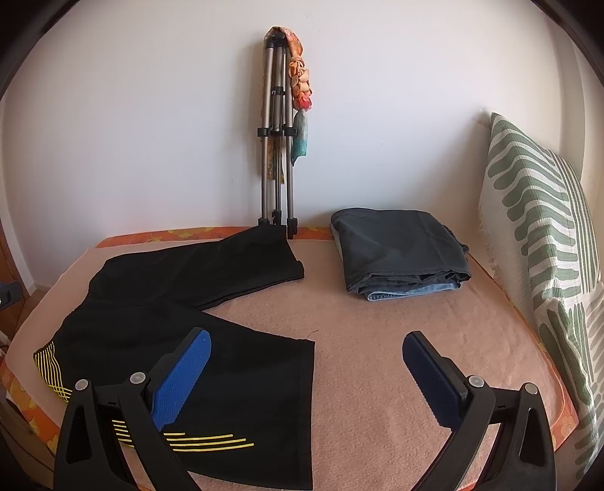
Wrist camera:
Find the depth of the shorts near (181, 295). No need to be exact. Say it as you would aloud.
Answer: Thirty-five centimetres
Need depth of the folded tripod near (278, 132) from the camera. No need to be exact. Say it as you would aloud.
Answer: Forty-four centimetres
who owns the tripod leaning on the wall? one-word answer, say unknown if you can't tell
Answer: Unknown
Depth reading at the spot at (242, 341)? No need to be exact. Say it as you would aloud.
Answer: Twenty-eight centimetres
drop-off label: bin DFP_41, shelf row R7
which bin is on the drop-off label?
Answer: Bin DFP_41
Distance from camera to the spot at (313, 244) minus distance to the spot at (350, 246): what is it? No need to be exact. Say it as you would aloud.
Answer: Twelve centimetres
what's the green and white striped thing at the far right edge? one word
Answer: Pillow
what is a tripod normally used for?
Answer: Holding a camera steady
